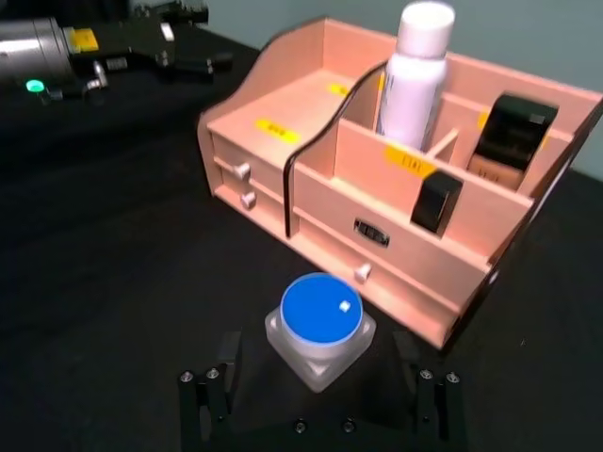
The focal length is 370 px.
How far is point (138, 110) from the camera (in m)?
0.533
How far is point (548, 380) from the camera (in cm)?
26.1
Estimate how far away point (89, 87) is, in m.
0.336
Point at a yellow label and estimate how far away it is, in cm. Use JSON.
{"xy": [277, 131], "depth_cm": 34.0}
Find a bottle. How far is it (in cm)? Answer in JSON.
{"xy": [415, 71], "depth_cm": 25.5}
